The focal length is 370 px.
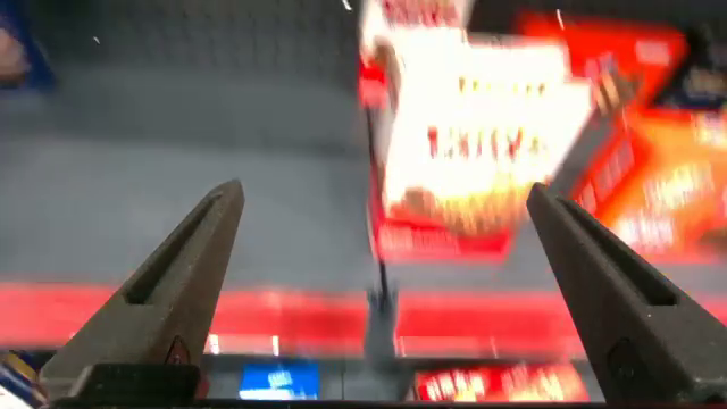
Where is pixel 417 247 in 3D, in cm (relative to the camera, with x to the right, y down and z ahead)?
(3.9, 3.2, 26.2)

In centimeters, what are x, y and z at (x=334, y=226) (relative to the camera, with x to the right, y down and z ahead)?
(-2.2, 1.9, 28.8)

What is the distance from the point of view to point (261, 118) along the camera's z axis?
14.96 inches

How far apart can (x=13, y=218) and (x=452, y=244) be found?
31.6 cm

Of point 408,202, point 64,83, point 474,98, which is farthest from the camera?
point 64,83

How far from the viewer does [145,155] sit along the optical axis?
0.324 metres

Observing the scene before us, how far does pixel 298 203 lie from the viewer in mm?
302

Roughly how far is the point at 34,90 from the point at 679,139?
56.3cm

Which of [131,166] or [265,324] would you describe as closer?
[265,324]

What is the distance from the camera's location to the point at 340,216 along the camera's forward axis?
29.6 centimetres

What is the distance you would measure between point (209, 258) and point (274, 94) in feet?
1.130

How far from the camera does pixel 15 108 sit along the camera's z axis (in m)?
0.352

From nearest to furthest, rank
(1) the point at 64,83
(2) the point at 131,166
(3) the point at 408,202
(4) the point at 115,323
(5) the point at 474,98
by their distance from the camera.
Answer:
(4) the point at 115,323 < (5) the point at 474,98 < (3) the point at 408,202 < (2) the point at 131,166 < (1) the point at 64,83

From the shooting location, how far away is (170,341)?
0.239 feet

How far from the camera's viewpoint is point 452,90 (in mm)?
180

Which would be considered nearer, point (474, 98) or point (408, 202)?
point (474, 98)

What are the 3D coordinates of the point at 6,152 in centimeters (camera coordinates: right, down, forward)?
(-30.2, -4.1, 31.0)

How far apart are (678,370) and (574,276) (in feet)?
0.116

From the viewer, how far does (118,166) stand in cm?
31.1

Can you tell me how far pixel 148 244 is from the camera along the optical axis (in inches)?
10.20

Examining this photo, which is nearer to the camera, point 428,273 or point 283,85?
point 428,273

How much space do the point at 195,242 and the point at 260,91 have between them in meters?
0.351

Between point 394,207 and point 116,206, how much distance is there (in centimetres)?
21.4
